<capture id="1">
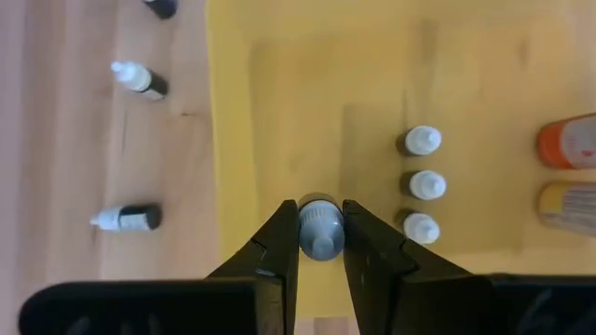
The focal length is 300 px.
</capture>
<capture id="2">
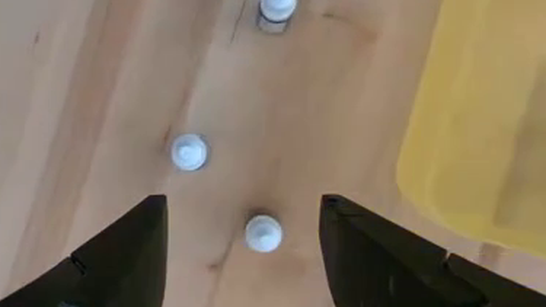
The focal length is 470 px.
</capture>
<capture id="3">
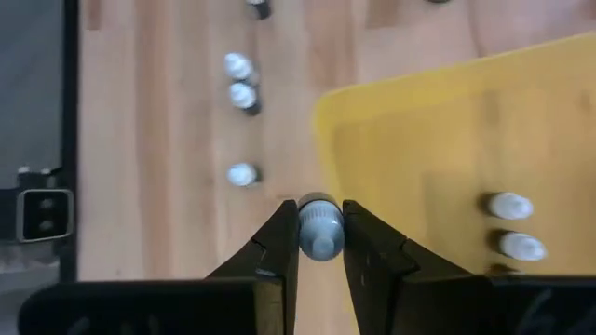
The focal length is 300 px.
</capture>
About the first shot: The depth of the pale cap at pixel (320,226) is 9.2 centimeters.
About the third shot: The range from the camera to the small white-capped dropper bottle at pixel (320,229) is 9.1 centimeters.
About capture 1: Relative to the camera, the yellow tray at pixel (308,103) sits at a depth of 22.4 centimeters.
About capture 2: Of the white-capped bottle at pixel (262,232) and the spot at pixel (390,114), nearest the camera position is the white-capped bottle at pixel (262,232).
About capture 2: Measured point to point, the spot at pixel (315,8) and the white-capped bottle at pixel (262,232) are 13.1 centimeters apart.
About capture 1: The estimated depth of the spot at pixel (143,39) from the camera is 23.4 centimeters.
